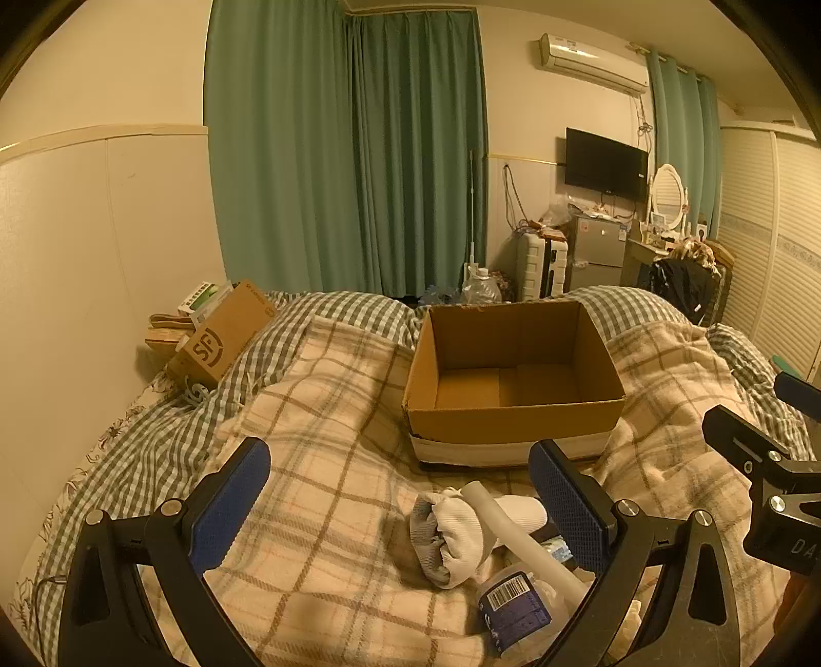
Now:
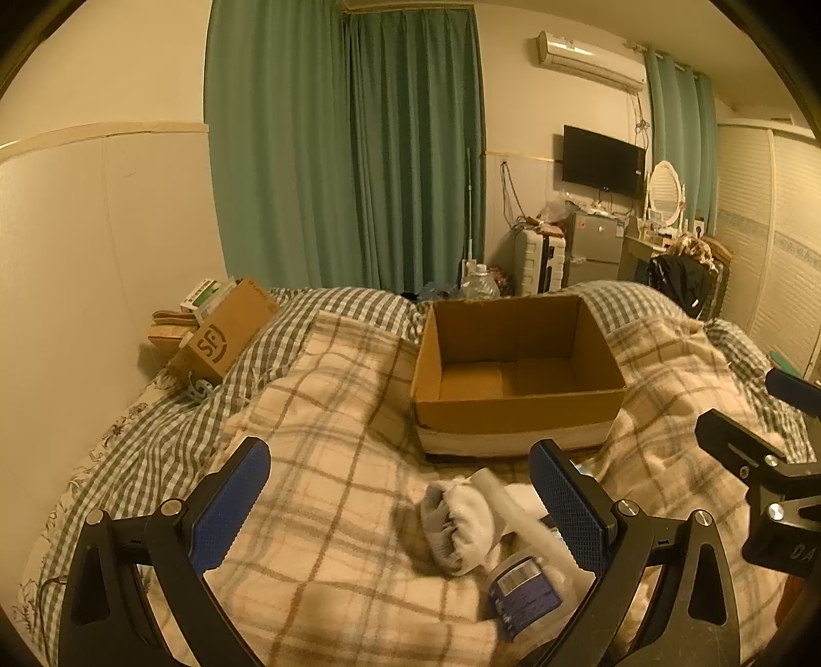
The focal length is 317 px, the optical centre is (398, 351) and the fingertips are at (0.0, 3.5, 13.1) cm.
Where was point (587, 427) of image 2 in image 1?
[585, 437]
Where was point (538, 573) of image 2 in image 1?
[527, 589]
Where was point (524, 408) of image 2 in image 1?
[520, 417]
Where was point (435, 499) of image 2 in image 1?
[424, 511]
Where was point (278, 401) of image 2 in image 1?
[271, 407]
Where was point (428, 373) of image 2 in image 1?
[423, 380]
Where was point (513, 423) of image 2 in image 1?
[509, 432]
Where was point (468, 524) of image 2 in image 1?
[456, 538]
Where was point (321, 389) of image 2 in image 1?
[315, 396]
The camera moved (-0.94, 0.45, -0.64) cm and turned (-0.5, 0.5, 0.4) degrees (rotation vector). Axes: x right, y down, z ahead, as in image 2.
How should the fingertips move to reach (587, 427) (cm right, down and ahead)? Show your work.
In image 1: (585, 437)
Lens distortion: too large to triangulate
Depth ≈ 27.8 cm
Right of the camera ≈ 19.5 cm
Down from the camera ≈ 7.9 cm
From the fingertips = (right, down, depth) - fingertips = (19.5, 7.9, 27.8) - (0.0, 3.5, 13.1) = (19.5, 4.4, 14.7) cm
Between the fingers? no
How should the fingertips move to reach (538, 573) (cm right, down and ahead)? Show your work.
In image 1: (527, 589)
Lens distortion: too large to triangulate
Depth ≈ 16.4 cm
Right of the camera ≈ 9.7 cm
Down from the camera ≈ 15.5 cm
From the fingertips = (right, down, depth) - fingertips = (9.7, 15.5, 16.4) - (0.0, 3.5, 13.1) = (9.7, 12.0, 3.3) cm
Between the fingers? no
